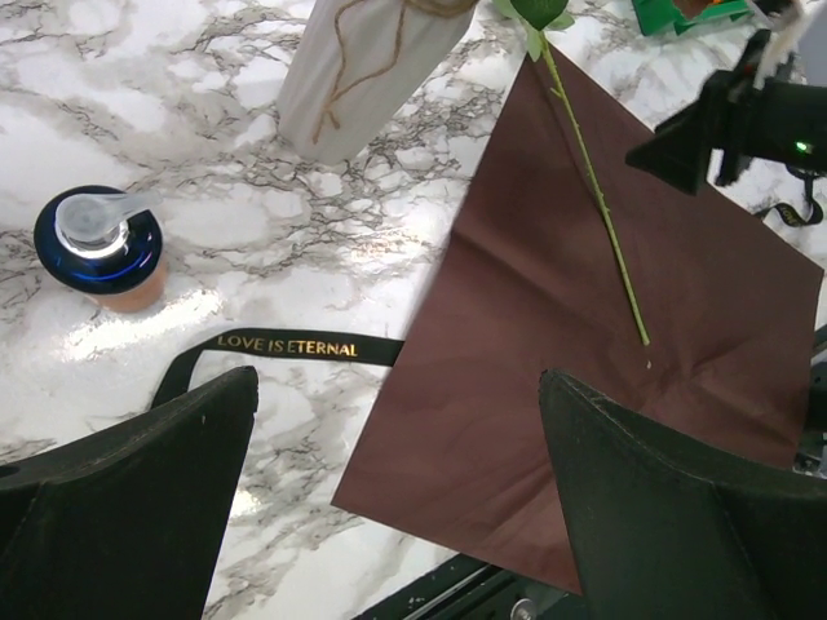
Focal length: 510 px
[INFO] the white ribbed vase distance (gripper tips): 20.7 cm
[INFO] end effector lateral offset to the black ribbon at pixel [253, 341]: 12.3 cm left
